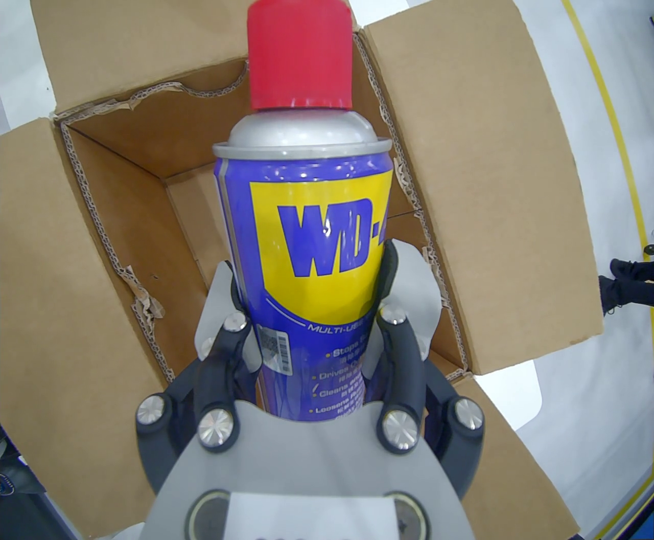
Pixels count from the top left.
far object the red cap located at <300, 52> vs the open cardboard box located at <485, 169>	the open cardboard box
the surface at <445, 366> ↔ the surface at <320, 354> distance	18.5 cm
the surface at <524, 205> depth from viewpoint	18.9 cm
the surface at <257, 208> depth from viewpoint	7.5 cm
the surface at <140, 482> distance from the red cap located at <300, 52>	29.2 cm
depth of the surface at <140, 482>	17.2 cm
